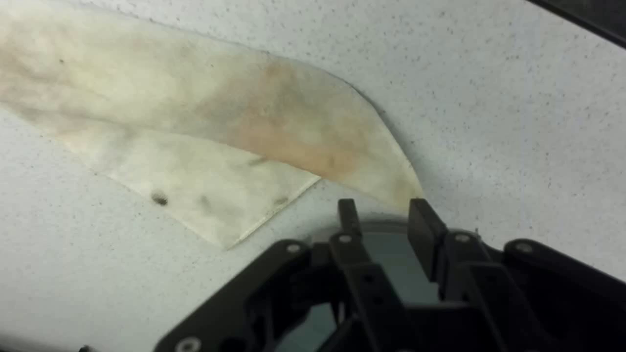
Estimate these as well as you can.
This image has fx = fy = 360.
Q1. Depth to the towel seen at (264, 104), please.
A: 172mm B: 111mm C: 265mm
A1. C: 265mm

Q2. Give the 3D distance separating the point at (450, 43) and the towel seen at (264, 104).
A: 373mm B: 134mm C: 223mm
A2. B: 134mm

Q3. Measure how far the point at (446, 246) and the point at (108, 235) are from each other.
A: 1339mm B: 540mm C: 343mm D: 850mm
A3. C: 343mm

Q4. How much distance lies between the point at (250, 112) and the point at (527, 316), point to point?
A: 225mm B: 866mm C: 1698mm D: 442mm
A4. A: 225mm

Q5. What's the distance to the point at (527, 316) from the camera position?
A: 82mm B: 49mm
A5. A: 82mm

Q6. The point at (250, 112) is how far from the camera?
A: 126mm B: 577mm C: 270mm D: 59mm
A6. C: 270mm

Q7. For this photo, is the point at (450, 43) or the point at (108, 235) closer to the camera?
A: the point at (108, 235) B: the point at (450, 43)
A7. B: the point at (450, 43)

